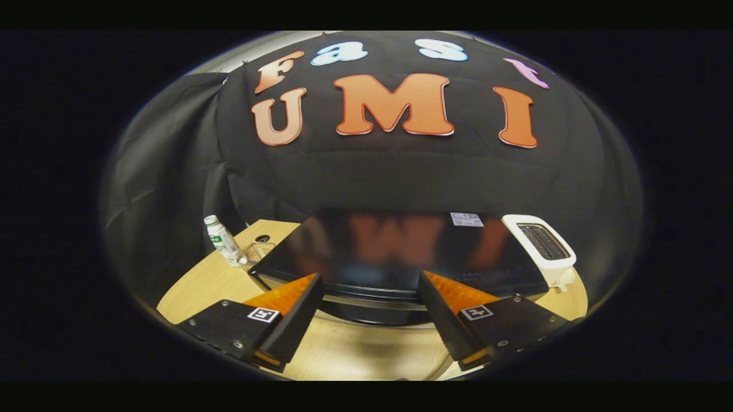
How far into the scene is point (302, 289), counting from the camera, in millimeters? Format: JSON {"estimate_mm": 116}
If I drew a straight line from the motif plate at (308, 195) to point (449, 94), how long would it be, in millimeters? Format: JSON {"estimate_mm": null}
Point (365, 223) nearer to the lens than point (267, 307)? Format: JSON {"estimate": false}
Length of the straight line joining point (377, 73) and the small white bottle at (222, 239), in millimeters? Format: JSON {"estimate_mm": 694}
